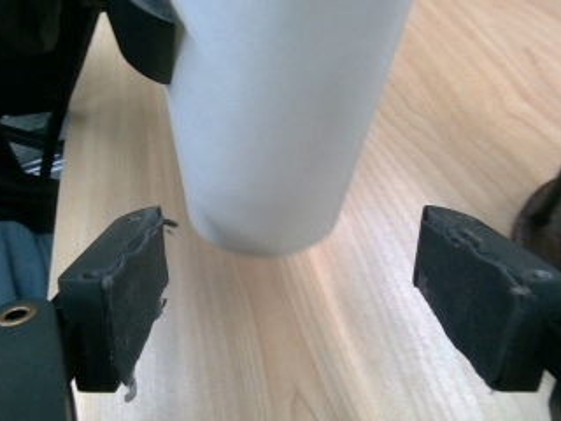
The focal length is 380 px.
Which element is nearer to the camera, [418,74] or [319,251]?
[319,251]

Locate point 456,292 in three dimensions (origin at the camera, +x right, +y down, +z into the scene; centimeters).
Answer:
(3.9, 1.8, 8.6)

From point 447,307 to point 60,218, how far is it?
0.821 feet

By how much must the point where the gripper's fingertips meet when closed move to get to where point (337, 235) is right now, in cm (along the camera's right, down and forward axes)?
(2.8, 0.8, 10.0)

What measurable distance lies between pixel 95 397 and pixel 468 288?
0.587 feet

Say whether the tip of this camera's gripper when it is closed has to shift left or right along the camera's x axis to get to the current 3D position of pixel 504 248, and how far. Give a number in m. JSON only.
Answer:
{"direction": "right", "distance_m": 0.042}

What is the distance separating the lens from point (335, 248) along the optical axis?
208 millimetres

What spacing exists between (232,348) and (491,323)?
13.6cm

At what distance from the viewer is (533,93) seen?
0.25 meters

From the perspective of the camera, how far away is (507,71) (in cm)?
26.9

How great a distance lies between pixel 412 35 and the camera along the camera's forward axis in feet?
1.01

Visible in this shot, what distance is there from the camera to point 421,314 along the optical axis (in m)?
0.18

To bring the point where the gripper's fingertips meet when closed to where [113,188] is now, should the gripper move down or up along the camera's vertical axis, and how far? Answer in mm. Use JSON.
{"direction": "up", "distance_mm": 22}

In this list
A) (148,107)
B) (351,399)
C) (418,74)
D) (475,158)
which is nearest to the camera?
(351,399)

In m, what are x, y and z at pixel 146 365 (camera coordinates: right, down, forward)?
(-0.067, 0.077, 0.185)

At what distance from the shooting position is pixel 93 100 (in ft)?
1.07

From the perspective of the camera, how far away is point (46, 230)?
0.31 meters

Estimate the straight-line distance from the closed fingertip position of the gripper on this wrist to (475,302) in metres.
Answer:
0.05

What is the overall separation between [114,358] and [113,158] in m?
0.24

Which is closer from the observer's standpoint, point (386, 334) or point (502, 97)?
point (386, 334)

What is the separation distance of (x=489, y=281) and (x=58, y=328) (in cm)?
7.7

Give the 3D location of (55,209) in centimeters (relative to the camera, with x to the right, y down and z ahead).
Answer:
(-19.2, -0.1, 31.3)

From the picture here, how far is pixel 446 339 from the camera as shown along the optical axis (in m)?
0.17

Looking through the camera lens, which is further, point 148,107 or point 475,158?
point 148,107

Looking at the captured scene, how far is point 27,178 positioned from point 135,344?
0.30m

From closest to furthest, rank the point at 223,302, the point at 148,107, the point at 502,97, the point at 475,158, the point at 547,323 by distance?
the point at 547,323, the point at 223,302, the point at 475,158, the point at 502,97, the point at 148,107

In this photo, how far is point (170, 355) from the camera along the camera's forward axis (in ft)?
0.61
